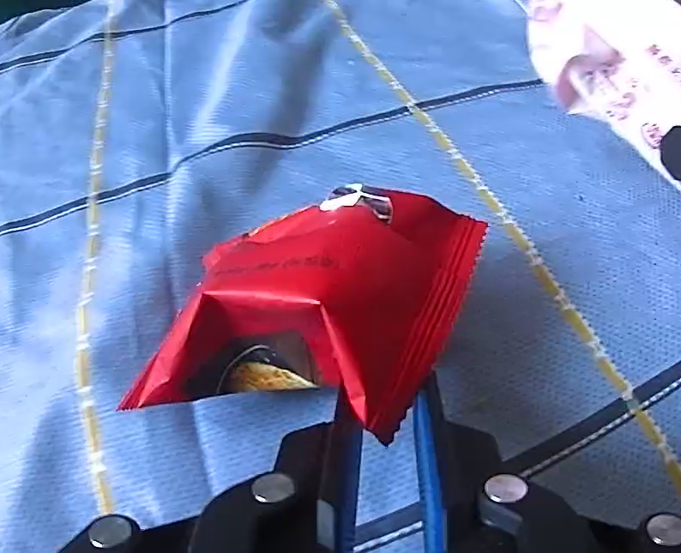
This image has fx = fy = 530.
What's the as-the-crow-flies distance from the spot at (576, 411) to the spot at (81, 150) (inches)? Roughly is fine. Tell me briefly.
Just about 10 inches.
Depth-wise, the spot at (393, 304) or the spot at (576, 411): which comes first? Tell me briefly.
The spot at (393, 304), I think.
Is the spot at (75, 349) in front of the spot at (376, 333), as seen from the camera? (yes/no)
No
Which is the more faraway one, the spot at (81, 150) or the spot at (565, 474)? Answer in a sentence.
The spot at (81, 150) lies farther out.
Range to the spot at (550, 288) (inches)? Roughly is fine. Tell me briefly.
7 inches, roughly.
